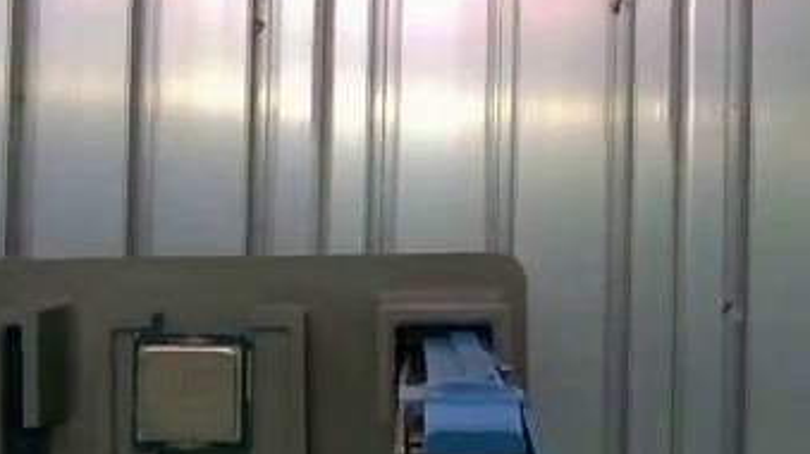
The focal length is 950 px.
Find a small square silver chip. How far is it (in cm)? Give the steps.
Pixel: (189, 388)
Edges: (188, 340), (188, 448)
Apparent size = 448 − 340 = 108 px
Actual size ≈ 3.3 cm
Distance = focal length × actual size ÷ apparent size = 950 × 3.3 ÷ 108 = 29.0 cm
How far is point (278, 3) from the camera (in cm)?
32.2
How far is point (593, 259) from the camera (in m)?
0.317
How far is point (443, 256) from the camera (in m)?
0.309
